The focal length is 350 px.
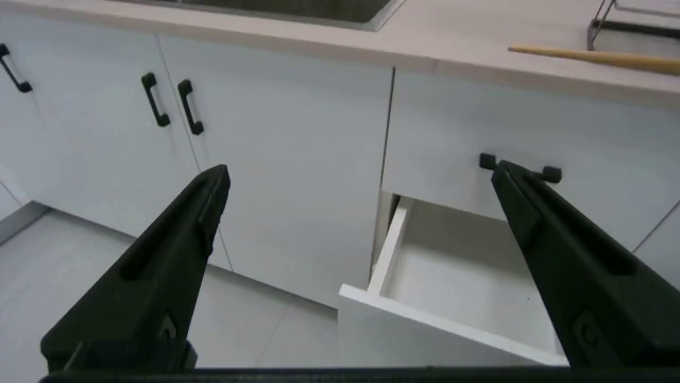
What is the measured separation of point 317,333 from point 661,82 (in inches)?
31.87

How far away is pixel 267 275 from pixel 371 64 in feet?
1.970

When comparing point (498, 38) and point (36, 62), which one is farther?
point (36, 62)

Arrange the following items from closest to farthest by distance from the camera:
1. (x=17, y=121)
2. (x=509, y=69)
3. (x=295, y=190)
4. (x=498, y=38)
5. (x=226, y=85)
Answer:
(x=509, y=69), (x=498, y=38), (x=226, y=85), (x=295, y=190), (x=17, y=121)

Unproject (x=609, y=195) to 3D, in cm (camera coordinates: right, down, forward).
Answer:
(36.2, -0.2, 45.6)

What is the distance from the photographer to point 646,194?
0.439 metres

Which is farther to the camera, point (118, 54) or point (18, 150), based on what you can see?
point (18, 150)

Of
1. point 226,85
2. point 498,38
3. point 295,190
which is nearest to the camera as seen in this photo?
point 498,38

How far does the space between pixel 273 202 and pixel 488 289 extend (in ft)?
1.458

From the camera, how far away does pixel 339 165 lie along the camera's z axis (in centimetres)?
57.6

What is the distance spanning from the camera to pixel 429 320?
1.374 feet

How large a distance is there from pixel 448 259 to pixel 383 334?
286mm

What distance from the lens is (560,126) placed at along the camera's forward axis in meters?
0.422

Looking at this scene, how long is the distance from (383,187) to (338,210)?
10.7 centimetres

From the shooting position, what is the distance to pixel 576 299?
86 mm

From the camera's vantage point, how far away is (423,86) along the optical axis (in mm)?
448

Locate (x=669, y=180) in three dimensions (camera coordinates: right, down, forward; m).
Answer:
(0.408, -0.021, 0.420)

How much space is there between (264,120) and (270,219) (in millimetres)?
235

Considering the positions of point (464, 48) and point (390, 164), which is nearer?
point (464, 48)

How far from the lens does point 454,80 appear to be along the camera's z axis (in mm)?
429

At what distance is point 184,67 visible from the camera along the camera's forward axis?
1.828ft

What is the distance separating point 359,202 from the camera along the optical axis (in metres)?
0.611

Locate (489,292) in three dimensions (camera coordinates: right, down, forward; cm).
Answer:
(28.2, 17.8, 64.1)
